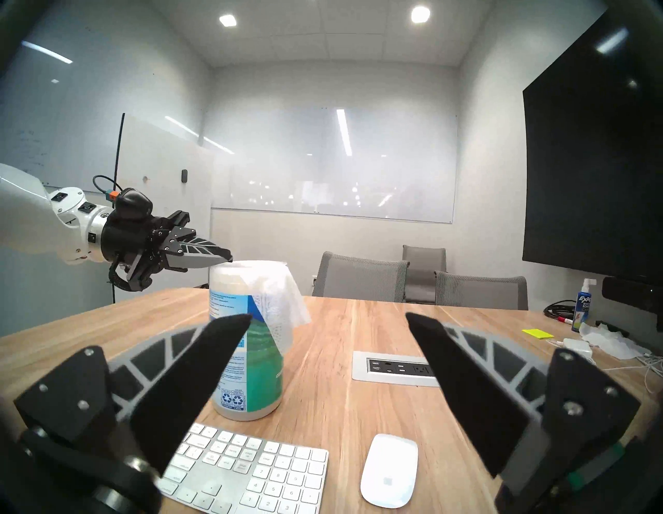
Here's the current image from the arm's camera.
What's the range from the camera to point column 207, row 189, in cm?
266.4 cm.

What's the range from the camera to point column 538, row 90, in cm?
101.4 cm.

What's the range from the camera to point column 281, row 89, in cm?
280.3 cm.

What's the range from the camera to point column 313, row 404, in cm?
37.3 cm.

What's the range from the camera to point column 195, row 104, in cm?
271.8 cm.

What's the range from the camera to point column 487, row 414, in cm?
6.1 cm.

